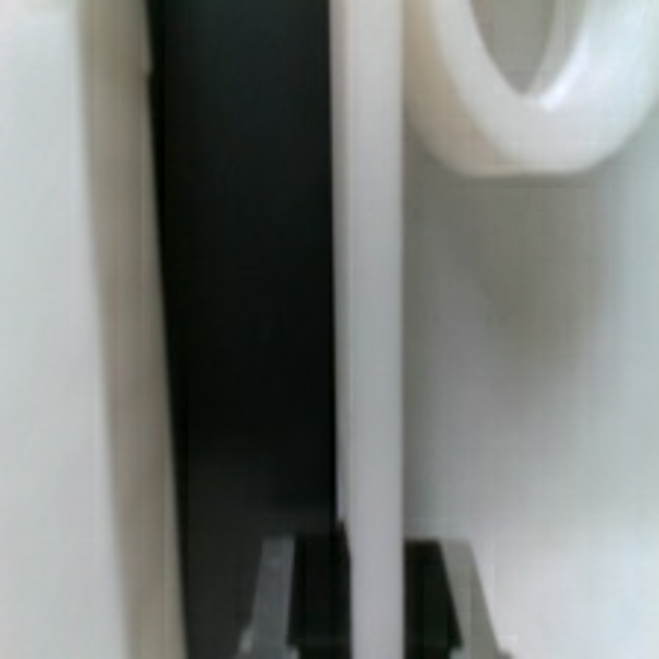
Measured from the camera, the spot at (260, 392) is 4 inches away.
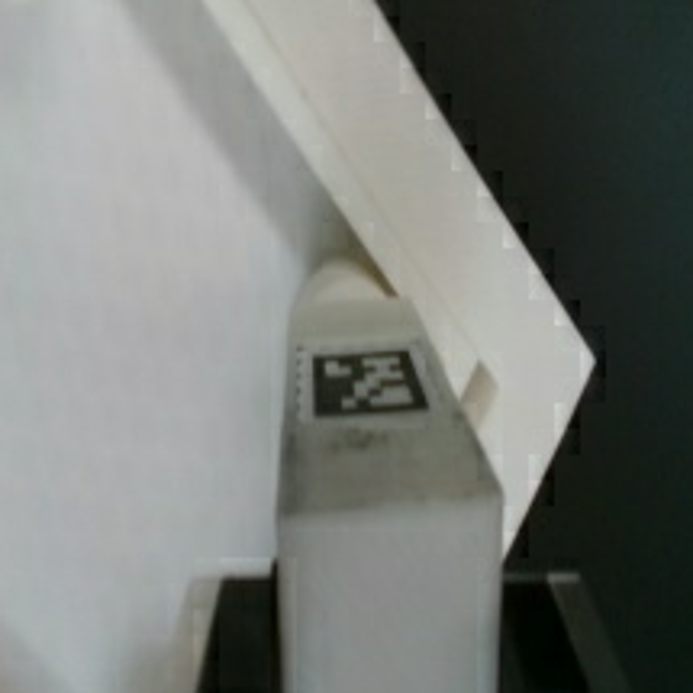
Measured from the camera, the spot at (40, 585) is 7 inches away.
